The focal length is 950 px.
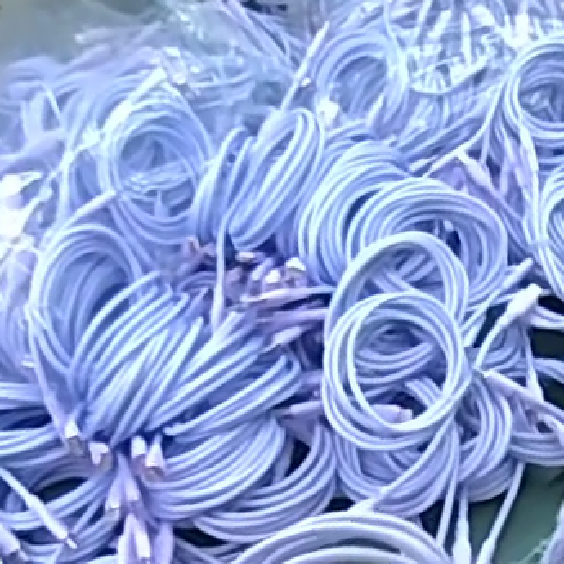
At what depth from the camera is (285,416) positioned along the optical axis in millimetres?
512

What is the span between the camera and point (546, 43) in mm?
637

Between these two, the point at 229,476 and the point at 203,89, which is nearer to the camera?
the point at 229,476

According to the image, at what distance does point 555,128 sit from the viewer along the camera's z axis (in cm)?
63.9

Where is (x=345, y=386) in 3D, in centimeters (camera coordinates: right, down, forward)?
(3.3, 5.4, 48.8)

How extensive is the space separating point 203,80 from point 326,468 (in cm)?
28.6

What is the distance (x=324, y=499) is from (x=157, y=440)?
93 mm

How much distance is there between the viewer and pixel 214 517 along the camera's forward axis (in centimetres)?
48.2

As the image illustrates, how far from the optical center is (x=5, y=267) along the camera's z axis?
533 mm

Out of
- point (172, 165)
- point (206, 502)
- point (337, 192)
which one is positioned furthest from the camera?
point (172, 165)

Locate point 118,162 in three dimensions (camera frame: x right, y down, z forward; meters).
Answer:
(-0.098, -0.072, 0.604)

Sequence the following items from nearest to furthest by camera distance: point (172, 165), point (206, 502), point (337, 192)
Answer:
point (206, 502) → point (337, 192) → point (172, 165)

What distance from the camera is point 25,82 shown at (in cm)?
67.0

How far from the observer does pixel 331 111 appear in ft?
2.19

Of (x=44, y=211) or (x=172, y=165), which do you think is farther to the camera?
(x=172, y=165)

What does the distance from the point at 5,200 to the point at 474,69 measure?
1.052 ft

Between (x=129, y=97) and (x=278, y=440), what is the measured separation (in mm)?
237

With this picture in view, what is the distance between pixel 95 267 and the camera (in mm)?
554

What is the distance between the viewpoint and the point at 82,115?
23.90 inches

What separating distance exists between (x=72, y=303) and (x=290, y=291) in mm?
122

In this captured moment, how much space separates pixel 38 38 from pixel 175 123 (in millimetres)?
189

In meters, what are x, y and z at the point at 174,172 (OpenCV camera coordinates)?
(-0.068, -0.070, 0.635)

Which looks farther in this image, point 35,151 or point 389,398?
point 35,151
